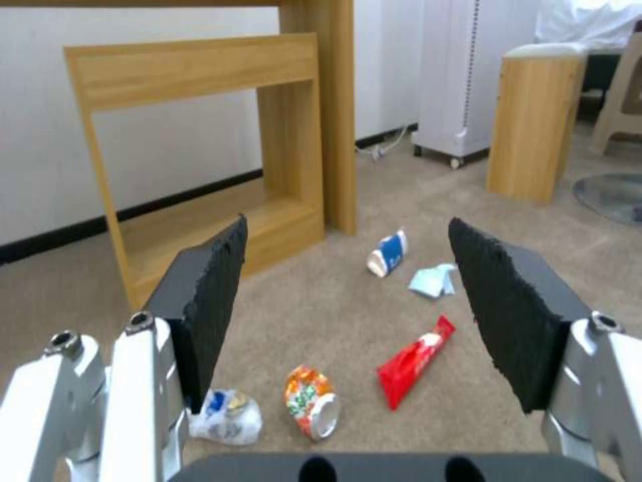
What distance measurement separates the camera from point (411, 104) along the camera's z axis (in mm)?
2085

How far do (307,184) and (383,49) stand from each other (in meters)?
1.124

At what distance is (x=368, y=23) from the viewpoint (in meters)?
1.724

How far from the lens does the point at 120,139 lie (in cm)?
119.4

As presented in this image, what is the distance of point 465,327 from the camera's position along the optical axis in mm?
719

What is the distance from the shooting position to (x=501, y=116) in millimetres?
1197

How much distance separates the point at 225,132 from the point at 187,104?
177mm

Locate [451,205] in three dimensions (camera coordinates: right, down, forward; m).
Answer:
(0.500, -0.104, 1.224)

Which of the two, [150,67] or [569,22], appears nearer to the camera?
[150,67]

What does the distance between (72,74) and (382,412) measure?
2.449ft

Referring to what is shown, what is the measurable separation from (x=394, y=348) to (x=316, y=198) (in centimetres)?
46.3

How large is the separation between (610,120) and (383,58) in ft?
3.759

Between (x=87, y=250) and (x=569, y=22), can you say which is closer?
(x=87, y=250)

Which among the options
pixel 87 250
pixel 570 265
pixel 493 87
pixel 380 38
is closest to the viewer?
pixel 570 265

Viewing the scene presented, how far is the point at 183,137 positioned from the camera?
4.315 feet

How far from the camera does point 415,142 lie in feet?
5.571

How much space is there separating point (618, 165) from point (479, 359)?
4.622 ft

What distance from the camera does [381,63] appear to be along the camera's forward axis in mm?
1846

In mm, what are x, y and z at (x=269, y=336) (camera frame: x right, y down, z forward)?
(-118, 163, 734)

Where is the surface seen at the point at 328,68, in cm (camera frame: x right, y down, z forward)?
(2.1, -38.8, 96.0)

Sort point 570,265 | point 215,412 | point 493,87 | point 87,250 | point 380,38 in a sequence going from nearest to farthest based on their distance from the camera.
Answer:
point 215,412, point 570,265, point 87,250, point 493,87, point 380,38

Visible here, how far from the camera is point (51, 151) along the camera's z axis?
1.086 meters
